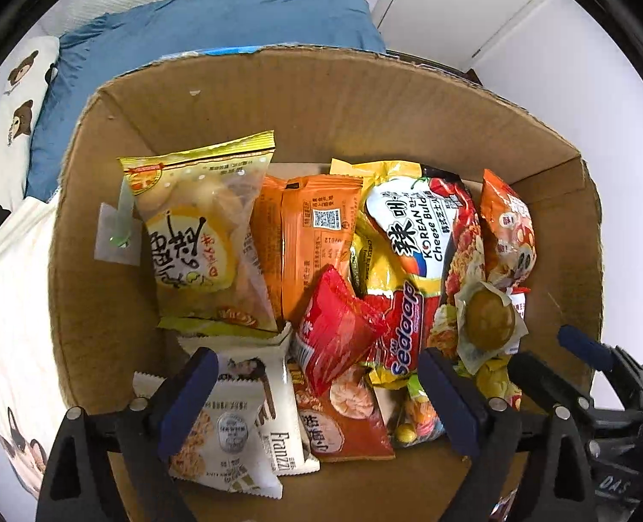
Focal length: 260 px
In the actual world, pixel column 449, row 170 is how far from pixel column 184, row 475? 32.6 cm.
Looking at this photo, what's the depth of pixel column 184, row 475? 11.1 cm.
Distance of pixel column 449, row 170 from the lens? 21.0 cm.
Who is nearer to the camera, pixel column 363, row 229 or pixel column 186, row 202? Pixel column 186, row 202.
